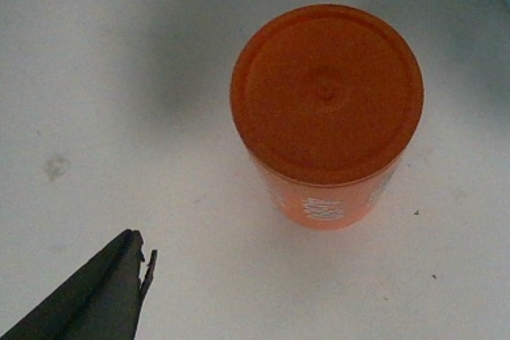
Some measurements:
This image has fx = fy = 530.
The gap from the gripper tips to the cylinder at pixel (327, 104) is around 0.03 m.
